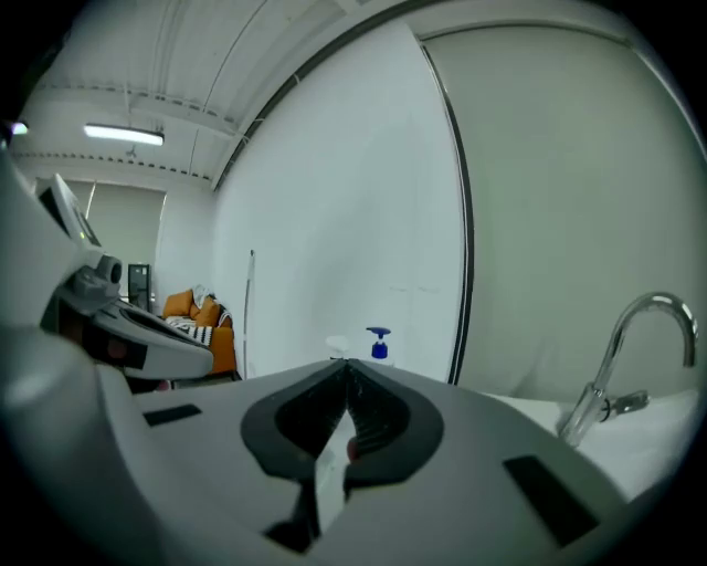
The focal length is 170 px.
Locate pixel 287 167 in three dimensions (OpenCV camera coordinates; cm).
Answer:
(-33.7, -59.0, 73.3)

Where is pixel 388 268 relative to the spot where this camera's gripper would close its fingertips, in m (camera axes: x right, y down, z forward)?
(0.090, -0.085, 0.282)

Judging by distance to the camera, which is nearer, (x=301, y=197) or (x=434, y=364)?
(x=434, y=364)

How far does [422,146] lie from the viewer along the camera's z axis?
330 millimetres

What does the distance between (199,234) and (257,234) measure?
3.035 meters

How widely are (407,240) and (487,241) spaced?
268 millimetres

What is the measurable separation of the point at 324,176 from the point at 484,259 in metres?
0.594

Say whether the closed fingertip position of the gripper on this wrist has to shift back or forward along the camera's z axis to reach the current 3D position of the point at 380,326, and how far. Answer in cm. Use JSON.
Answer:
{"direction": "forward", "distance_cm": 29.1}

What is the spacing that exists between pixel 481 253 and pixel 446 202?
21.9cm

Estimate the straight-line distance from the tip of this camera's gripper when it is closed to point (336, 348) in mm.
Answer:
142

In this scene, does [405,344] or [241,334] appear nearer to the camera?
[405,344]

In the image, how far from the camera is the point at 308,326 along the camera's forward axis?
569 mm

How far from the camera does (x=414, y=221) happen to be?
0.350 metres

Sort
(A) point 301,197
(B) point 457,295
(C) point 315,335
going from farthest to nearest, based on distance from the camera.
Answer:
(A) point 301,197 > (C) point 315,335 > (B) point 457,295

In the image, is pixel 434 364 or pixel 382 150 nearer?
pixel 434 364

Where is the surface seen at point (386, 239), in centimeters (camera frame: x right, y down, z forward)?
(8.0, -10.3, 39.4)

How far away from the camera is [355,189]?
0.455 meters

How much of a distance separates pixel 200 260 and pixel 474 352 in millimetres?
4039

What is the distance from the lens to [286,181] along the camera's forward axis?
720 mm

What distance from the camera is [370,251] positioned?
42.0 centimetres

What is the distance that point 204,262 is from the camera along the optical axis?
264.7cm

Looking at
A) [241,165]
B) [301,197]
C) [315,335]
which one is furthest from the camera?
[241,165]

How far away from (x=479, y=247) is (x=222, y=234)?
2.432 metres

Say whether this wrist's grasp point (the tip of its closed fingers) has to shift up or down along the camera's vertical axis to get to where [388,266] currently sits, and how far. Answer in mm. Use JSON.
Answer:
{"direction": "up", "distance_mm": 88}

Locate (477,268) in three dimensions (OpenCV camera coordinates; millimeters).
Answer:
(360, -40, 418)

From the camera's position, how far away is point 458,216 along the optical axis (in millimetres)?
292

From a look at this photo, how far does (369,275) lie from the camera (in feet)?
1.378
